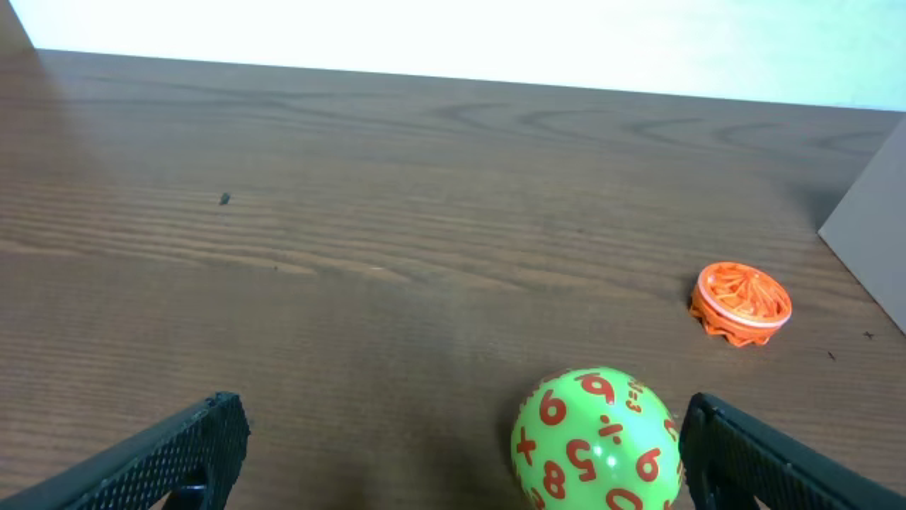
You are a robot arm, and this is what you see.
Prompt: For alignment with the orange toy, is a left correction of the hand required? True or false?
Response: False

Prompt: Does the TCP fall short of the green ball after 30 mm along its heading? True or false?
Response: True

Prompt: How far must the arm move sideways so the gripper is aligned with the green ball? (Unit: millimetres)
Response: 49 mm right

Prompt: how far in front of the tool tip is the orange toy, along the approach
(Unit: millimetres)
Response: Roughly 157 mm

